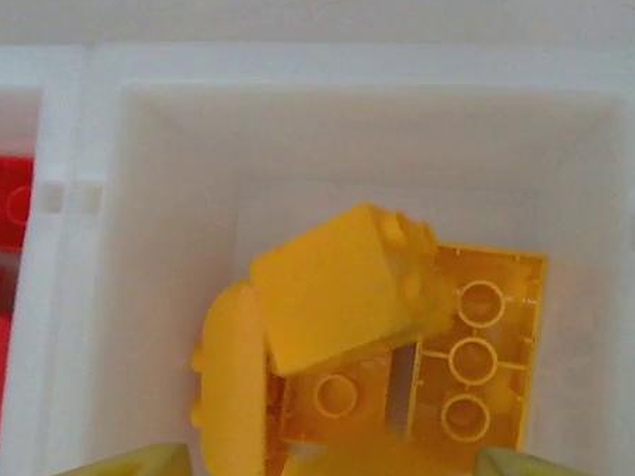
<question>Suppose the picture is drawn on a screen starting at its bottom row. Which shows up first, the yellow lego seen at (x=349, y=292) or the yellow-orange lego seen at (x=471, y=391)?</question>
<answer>the yellow-orange lego</answer>
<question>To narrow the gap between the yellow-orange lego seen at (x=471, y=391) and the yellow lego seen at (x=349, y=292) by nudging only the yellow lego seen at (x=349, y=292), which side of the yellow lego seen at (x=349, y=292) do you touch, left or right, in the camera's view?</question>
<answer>left</answer>
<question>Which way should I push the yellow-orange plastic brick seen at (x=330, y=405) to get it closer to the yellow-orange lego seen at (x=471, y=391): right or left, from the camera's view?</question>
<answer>right</answer>
